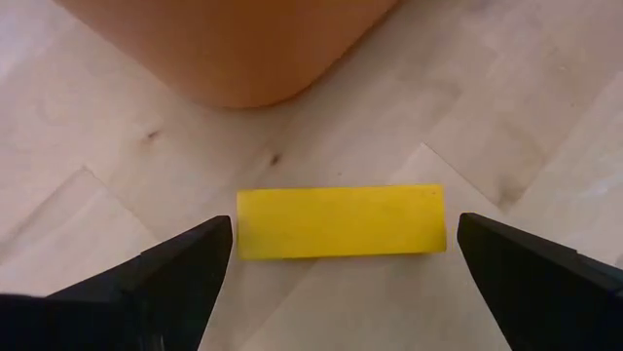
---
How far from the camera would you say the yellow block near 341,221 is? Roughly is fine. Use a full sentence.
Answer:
The yellow block near 341,221 sits 11 centimetres from the camera.
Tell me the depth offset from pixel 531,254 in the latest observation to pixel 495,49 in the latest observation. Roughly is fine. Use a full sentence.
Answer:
Pixel 495,49 in the latest observation sits deeper in the scene than pixel 531,254 in the latest observation, by 7 centimetres.
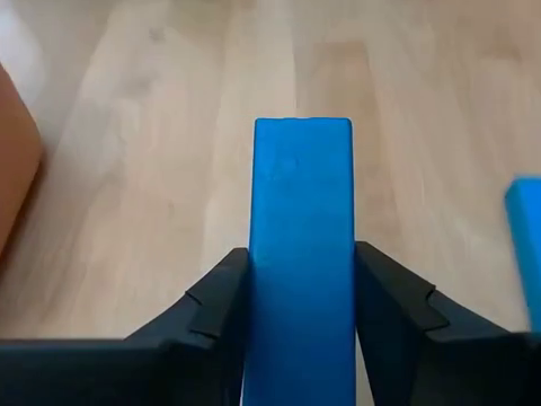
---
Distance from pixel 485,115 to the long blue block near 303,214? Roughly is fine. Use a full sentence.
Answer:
A string stretched from the long blue block near 303,214 to pixel 485,115 would measure 16 centimetres.
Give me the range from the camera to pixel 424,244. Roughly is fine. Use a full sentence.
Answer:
Measured from the camera, pixel 424,244 is 17 centimetres away.
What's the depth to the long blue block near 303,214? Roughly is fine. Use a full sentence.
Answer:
The range from the camera to the long blue block near 303,214 is 10 centimetres.
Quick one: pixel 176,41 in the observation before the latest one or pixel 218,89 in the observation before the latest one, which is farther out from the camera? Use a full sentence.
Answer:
For pixel 218,89 in the observation before the latest one versus pixel 176,41 in the observation before the latest one, the deeper object is pixel 218,89 in the observation before the latest one.
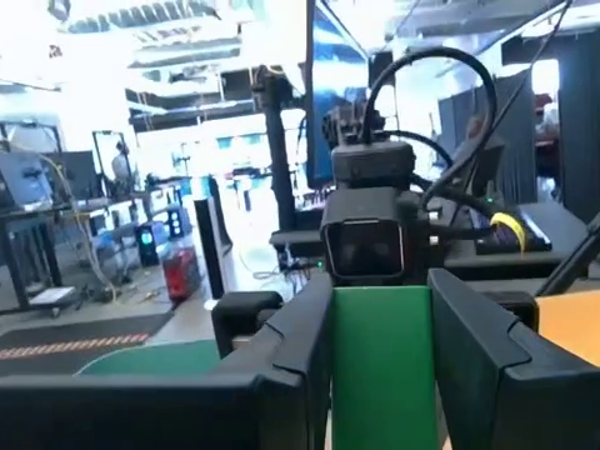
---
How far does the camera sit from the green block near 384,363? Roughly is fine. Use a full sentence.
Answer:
The estimated depth of the green block near 384,363 from the camera is 9 centimetres.
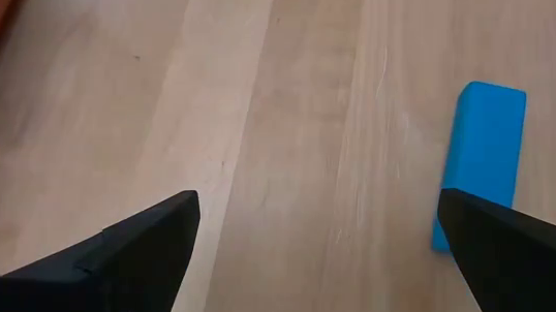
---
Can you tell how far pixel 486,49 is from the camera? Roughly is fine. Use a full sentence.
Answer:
The distance from the camera to pixel 486,49 is 16 centimetres.
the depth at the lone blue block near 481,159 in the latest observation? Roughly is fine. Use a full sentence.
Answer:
Seen from the camera, the lone blue block near 481,159 in the latest observation lies at a depth of 13 centimetres.
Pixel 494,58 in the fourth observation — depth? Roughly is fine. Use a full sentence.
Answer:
Judging by eye, pixel 494,58 in the fourth observation is 16 centimetres from the camera.
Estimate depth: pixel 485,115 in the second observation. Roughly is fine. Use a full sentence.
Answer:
Pixel 485,115 in the second observation has a depth from the camera of 21 centimetres.
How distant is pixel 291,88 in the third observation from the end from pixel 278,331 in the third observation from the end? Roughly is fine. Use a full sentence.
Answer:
The actual distance between pixel 278,331 in the third observation from the end and pixel 291,88 in the third observation from the end is close to 17 centimetres.
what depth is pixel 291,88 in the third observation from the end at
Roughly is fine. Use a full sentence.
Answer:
The camera is separated from pixel 291,88 in the third observation from the end by 23 centimetres.
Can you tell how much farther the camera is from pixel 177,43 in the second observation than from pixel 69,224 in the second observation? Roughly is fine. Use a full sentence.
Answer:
Pixel 177,43 in the second observation is more remote from the camera than pixel 69,224 in the second observation by 7 centimetres.
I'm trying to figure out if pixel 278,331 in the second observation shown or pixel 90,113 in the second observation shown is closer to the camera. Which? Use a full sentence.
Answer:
Of pixel 90,113 in the second observation shown and pixel 278,331 in the second observation shown, the one nearer the lens is pixel 278,331 in the second observation shown.
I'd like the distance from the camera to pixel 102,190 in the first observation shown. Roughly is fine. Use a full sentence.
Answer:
Measured from the camera, pixel 102,190 in the first observation shown is 12 centimetres away.
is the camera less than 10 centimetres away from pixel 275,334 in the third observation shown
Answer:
Yes
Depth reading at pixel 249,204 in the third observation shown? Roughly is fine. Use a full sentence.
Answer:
The depth of pixel 249,204 in the third observation shown is 483 centimetres.
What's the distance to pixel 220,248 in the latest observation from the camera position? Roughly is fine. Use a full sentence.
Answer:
The distance between the camera and pixel 220,248 in the latest observation comes out to 15 centimetres.
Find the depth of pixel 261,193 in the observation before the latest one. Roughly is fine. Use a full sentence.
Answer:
Pixel 261,193 in the observation before the latest one has a depth from the camera of 483 centimetres.
